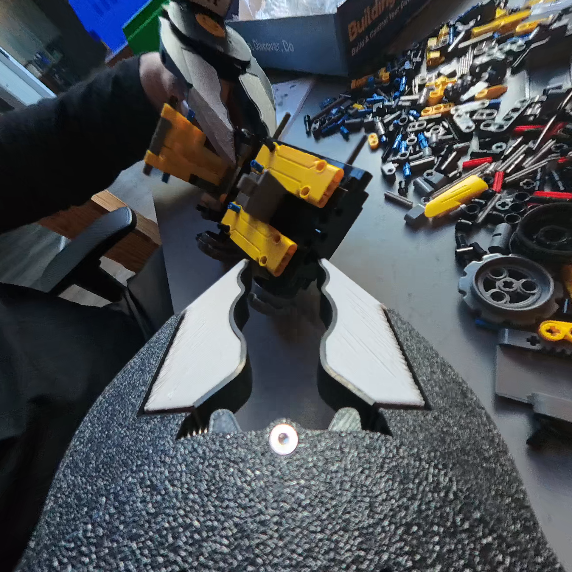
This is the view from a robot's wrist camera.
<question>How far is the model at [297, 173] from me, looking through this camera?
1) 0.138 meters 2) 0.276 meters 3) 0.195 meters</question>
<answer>1</answer>
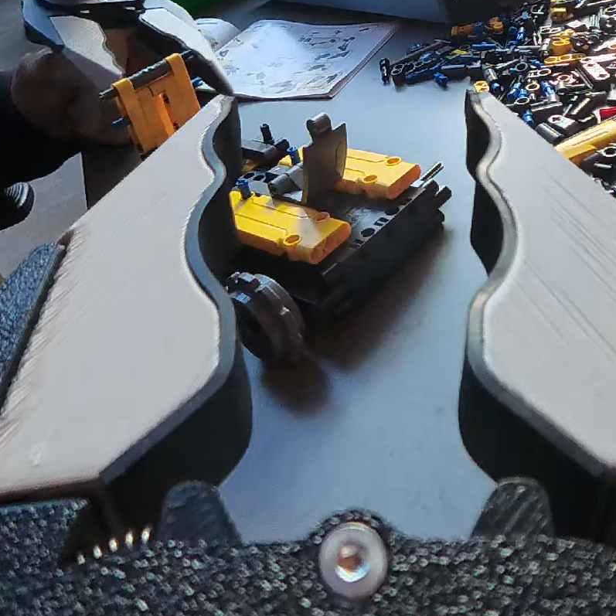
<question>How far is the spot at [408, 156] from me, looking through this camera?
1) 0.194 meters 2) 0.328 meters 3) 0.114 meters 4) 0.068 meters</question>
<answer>2</answer>
